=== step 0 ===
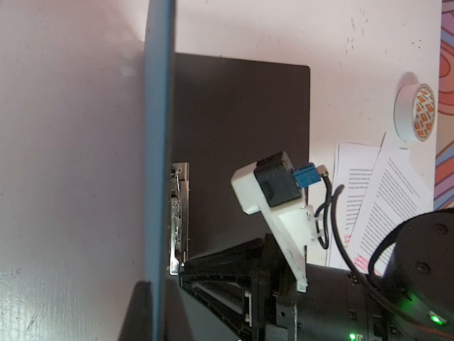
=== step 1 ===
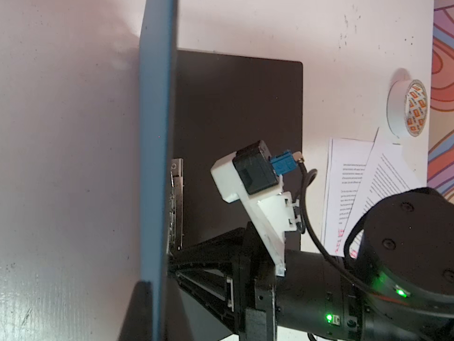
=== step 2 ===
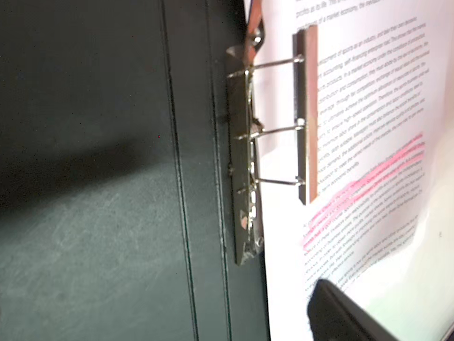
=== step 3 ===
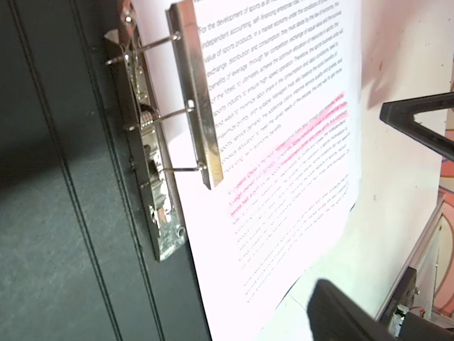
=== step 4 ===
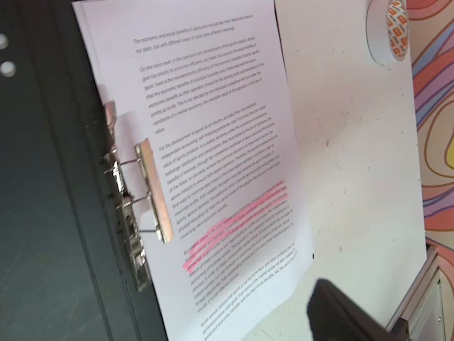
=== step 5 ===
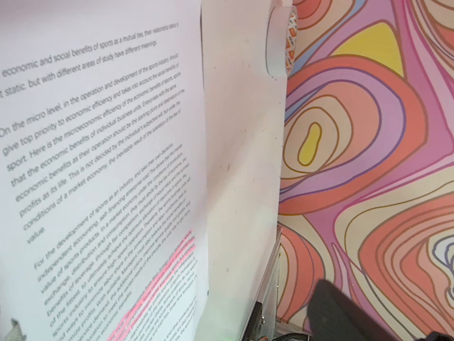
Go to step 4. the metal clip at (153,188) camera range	0.23 meters
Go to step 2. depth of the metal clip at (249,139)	0.15 meters
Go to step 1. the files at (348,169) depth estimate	0.55 meters
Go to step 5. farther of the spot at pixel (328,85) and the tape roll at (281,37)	the spot at pixel (328,85)
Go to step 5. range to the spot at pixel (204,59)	0.26 meters
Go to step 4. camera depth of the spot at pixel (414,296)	0.70 meters
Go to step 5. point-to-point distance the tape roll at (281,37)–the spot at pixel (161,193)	0.30 meters
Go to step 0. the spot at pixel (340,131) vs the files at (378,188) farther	the files at (378,188)
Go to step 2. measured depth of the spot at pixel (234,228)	0.16 meters
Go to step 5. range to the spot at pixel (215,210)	0.35 meters
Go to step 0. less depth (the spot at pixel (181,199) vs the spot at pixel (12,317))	the spot at pixel (12,317)
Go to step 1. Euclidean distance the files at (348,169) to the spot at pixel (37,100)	0.47 meters
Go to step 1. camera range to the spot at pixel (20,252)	0.23 meters
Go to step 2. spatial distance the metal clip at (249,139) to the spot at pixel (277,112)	0.02 meters
